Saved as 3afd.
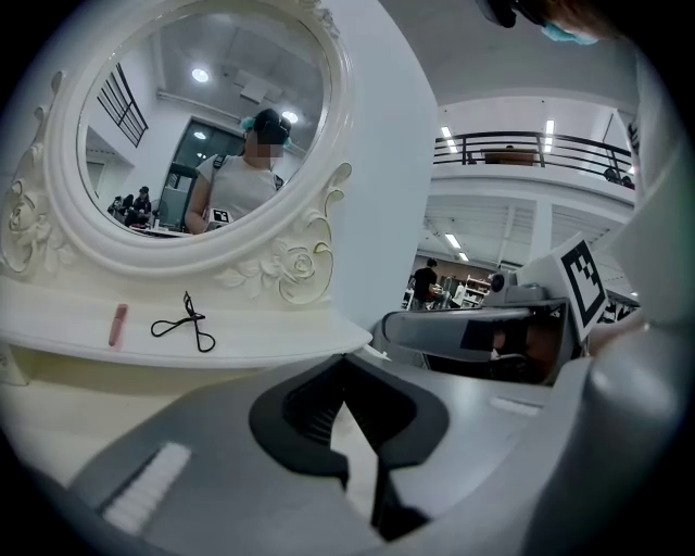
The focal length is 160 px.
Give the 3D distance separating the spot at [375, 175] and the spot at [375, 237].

Around 18.3 cm

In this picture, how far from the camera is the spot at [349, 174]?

Around 31.3 cm

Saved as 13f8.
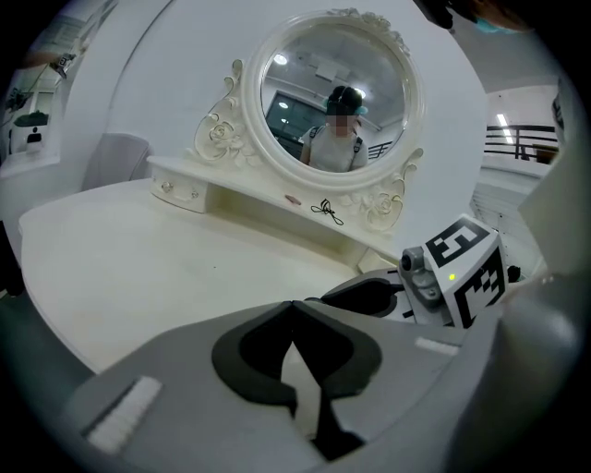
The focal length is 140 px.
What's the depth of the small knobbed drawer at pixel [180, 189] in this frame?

Around 24.3 cm

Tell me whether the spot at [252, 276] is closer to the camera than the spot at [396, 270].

No

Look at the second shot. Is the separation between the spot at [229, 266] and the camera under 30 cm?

Yes

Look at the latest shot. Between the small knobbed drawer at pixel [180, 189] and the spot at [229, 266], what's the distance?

Around 21.2 cm

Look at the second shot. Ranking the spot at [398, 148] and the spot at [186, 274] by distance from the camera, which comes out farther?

The spot at [398, 148]

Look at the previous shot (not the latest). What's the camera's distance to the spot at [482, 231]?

Around 317.2 cm

